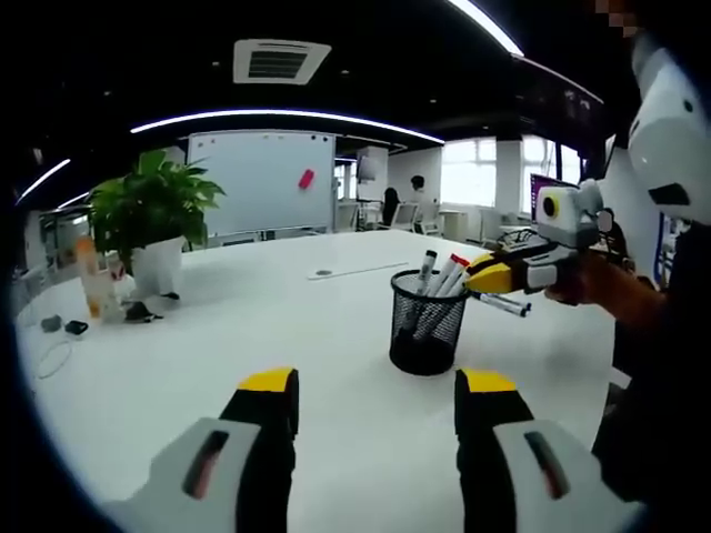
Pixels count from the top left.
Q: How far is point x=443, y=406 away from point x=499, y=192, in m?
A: 4.688
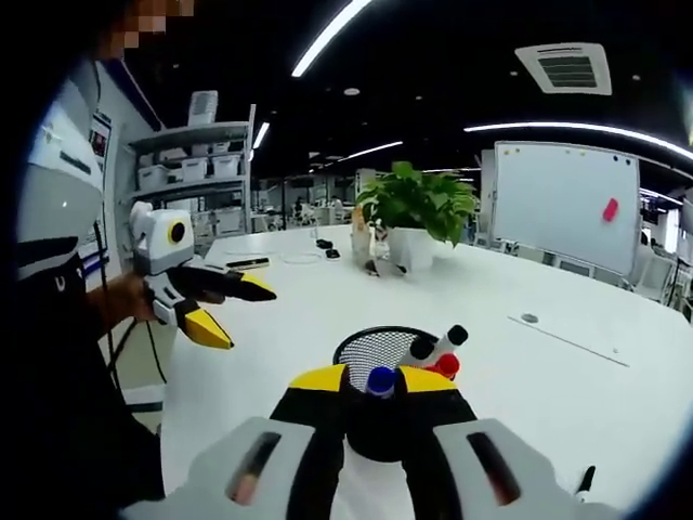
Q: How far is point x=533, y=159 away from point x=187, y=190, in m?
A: 3.105
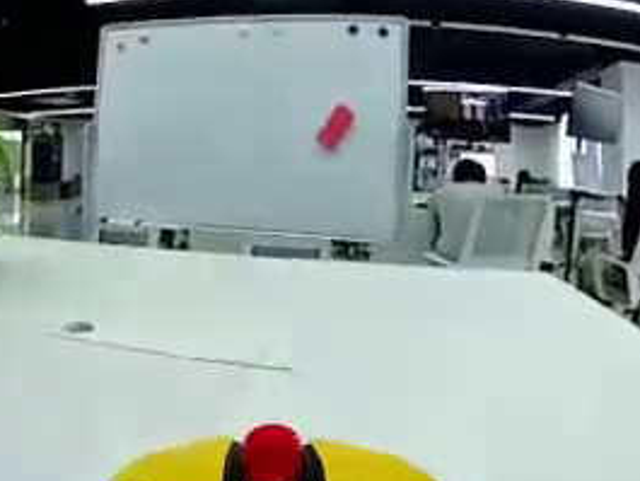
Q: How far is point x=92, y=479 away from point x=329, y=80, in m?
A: 1.223
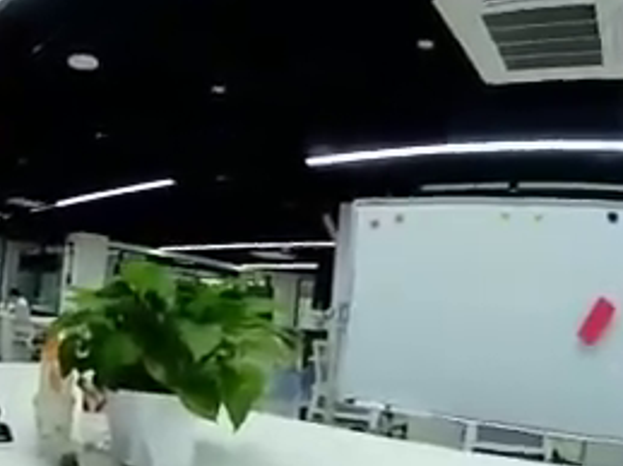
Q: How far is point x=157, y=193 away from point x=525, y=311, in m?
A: 4.597
